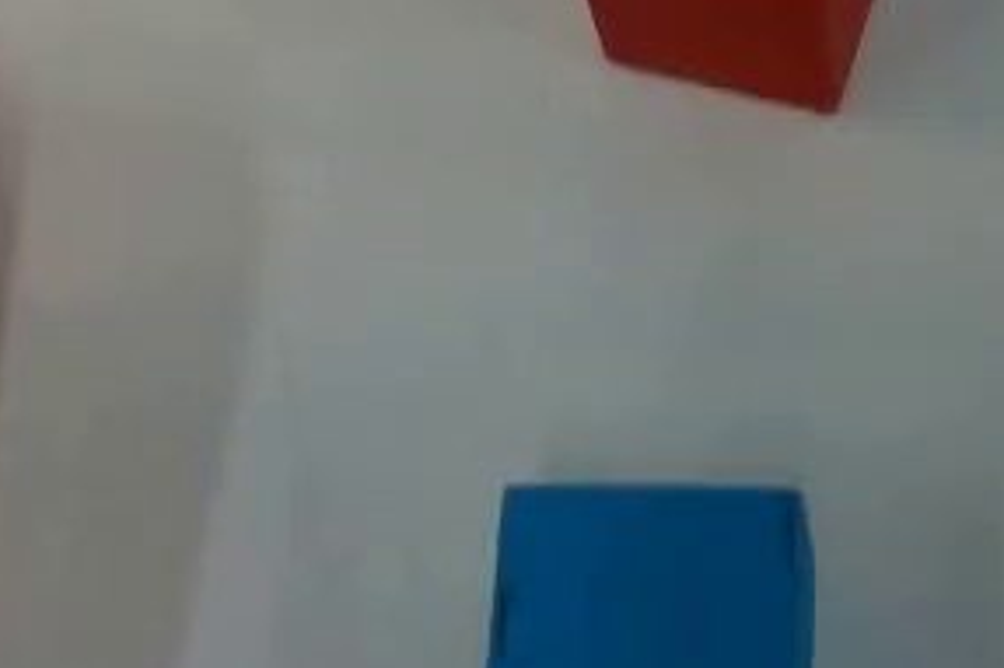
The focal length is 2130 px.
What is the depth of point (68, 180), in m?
0.43
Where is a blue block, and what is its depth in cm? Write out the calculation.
Position in the image: (655, 606)
Opposite edges: (490, 649), (808, 657)
Size in pixels = √((808 - 490)² + (657 - 649)²) = 318 px
Real size ≈ 5.1 cm
Depth = focal length × real size / size in pixels = 2130 × 5.1 / 318 = 34.2 cm
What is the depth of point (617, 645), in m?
0.34
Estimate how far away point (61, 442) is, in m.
0.41
